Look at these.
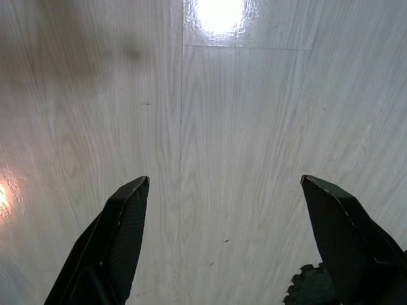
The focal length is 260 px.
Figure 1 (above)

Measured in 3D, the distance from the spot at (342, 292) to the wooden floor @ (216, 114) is 28.0 cm.
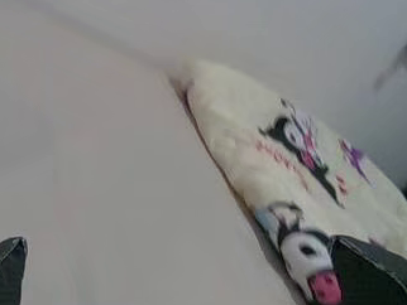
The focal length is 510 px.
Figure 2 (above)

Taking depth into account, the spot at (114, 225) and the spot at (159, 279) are 7.3 cm apart.
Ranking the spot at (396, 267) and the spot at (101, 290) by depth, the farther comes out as the spot at (101, 290).
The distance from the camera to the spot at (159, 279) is 49.8 cm.
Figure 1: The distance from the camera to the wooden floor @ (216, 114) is 34.3 cm.
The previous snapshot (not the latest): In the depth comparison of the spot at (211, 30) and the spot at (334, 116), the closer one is the spot at (211, 30).
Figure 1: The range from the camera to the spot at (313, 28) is 30.9 cm.
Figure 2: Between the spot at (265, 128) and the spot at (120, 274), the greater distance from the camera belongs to the spot at (265, 128).
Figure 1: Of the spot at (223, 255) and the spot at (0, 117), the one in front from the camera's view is the spot at (0, 117).
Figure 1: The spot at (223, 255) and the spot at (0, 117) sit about 43.4 cm from each other.
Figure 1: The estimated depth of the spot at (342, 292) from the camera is 7.9 cm.
